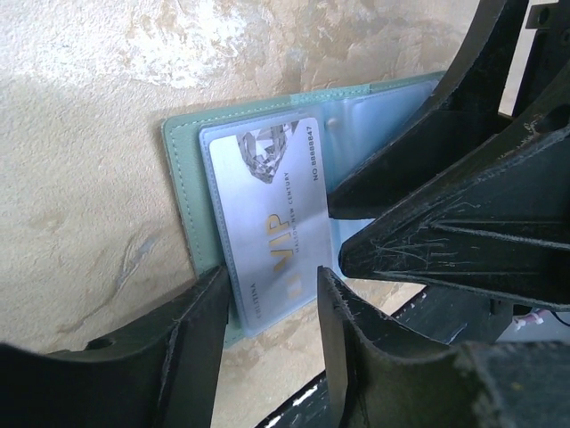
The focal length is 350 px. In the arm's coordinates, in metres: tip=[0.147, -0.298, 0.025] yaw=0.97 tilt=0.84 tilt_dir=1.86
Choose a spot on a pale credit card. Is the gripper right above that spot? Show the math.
Pale credit card: pixel (268, 167)
Spot straight below the gripper: (262, 268)
Gap right in the picture ≈ 0.003 m
Gap up in the picture ≈ 0.046 m
Picture right, in the arm's axes = (cos(yaw), sin(yaw)) = (cos(0.97), sin(0.97)) = (0.565, 0.825)
Picture up, in the arm's axes = (-sin(yaw), cos(yaw)) = (-0.825, 0.565)
Move = gap right · picture right + gap up · picture up = 0.003 · (0.565, 0.825) + 0.046 · (-0.825, 0.565) = (-0.036, 0.028) m
Target = tip + move = (0.147, -0.298) + (-0.036, 0.028) = (0.111, -0.270) m
Length of the move = √((-0.036)² + 0.028²) = 0.046 m
Lined up (within 0.02 m)? 0.046 ≥ 0.02, so no
